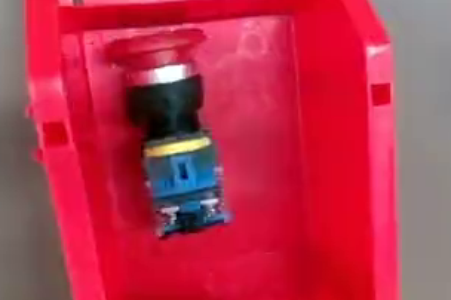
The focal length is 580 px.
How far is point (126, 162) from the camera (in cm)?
24.3
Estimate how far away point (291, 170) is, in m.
0.26
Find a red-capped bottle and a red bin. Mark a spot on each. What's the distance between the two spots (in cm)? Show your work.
Red-capped bottle: pixel (172, 147), depth ≈ 21.9 cm
Red bin: pixel (349, 201), depth ≈ 21.5 cm
Offset across the image ≈ 7.0 cm
Depth offset = 21.9 − 21.5 = 0.4 cm
Total distance = √(offset across the image² + depth offset²) = √(7.0² + 0.4²) = 7.0 cm
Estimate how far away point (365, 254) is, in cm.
21.0
